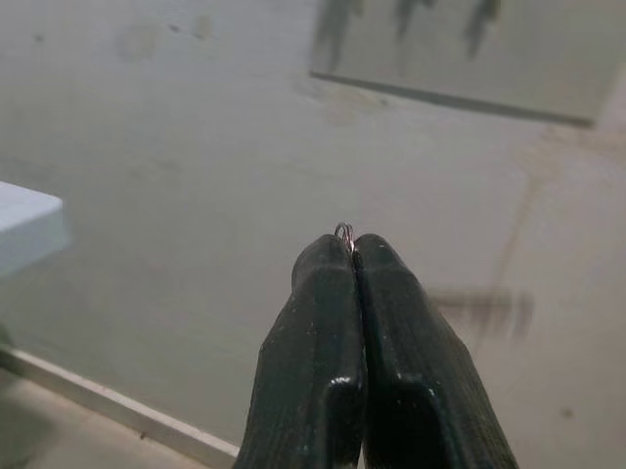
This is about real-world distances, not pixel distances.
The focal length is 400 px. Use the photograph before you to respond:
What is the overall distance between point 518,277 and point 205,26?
1.482ft

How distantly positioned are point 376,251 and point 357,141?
366 mm

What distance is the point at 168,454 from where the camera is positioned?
34.02 inches

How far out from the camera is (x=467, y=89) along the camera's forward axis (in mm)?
370

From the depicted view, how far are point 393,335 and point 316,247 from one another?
32 millimetres

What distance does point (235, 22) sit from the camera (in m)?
0.427

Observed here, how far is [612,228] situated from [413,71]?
0.819 feet

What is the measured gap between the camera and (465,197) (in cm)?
42.0

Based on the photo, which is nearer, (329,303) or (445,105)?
(329,303)

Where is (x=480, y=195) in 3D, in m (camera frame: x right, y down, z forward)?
(0.177, -0.039, 0.413)

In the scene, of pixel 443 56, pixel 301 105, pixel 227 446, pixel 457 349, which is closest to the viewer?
pixel 457 349

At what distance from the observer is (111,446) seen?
870 mm

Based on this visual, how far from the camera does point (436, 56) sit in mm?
365

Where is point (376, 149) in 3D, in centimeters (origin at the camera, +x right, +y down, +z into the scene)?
(6.9, -9.1, 43.1)

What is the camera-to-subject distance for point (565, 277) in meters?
0.420

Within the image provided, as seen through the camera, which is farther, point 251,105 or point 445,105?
point 251,105

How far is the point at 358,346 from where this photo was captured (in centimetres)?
6.2

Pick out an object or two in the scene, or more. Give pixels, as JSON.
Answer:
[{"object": "small metal key ring", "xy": [344, 231]}]
